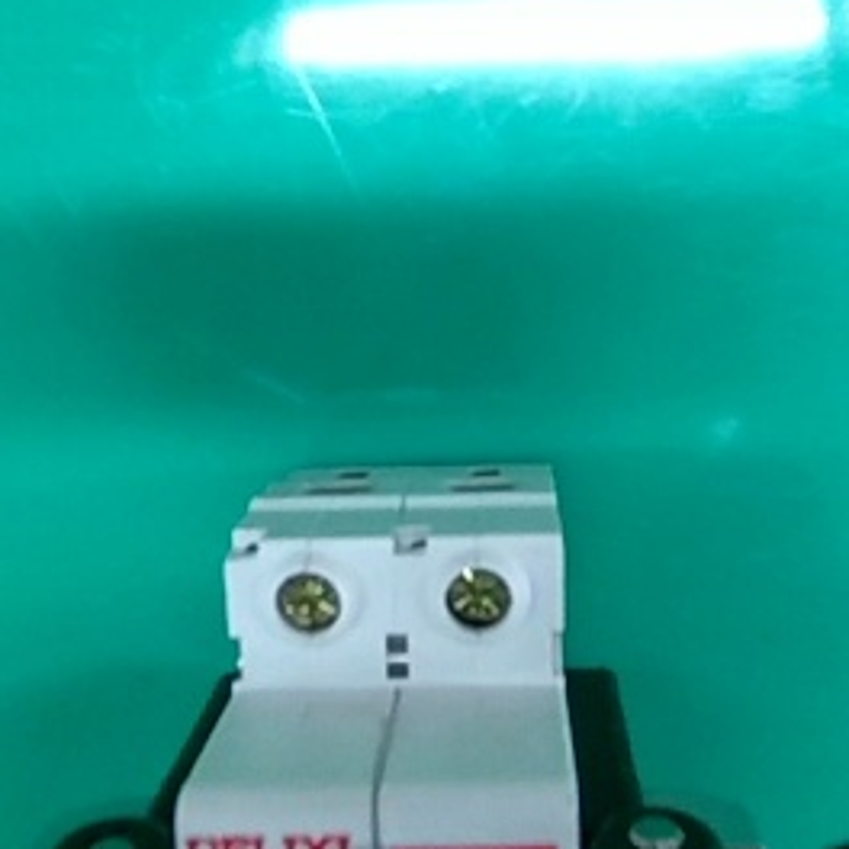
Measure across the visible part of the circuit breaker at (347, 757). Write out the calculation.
Real size ≈ 3.6 cm
Edge pixels: (200, 757), (570, 757)
Size in the image = 570 - 200 = 370 px
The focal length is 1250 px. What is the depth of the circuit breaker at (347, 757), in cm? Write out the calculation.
Depth = focal length × real size / size in the image = 1250 × 3.6 / 370 = 12.2 cm
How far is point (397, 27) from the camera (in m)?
0.161
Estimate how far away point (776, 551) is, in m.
0.168
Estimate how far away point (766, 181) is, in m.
0.163
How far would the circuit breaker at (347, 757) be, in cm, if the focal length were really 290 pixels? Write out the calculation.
Depth = focal length × real size / size in the image = 290 × 3.6 / 370 = 2.8 cm
